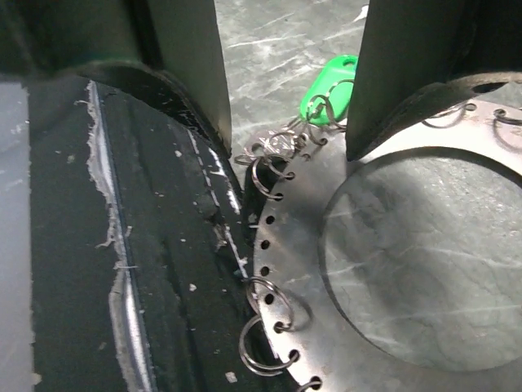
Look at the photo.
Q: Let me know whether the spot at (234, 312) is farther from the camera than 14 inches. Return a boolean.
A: False
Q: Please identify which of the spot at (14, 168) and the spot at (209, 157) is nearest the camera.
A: The spot at (209, 157).
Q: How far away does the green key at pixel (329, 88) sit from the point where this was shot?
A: Estimated at 7.2 inches.
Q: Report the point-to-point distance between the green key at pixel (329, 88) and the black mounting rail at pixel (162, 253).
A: About 4.6 inches.
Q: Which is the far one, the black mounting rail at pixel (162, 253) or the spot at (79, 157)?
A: I think the spot at (79, 157).
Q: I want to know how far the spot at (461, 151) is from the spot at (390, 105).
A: Straight line: 3.0 inches.
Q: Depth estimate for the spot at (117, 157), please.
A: Roughly 8.4 inches.
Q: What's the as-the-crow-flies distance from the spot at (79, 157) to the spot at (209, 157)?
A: Somewhere around 3.5 inches.
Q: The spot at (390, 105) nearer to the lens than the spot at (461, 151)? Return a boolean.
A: True
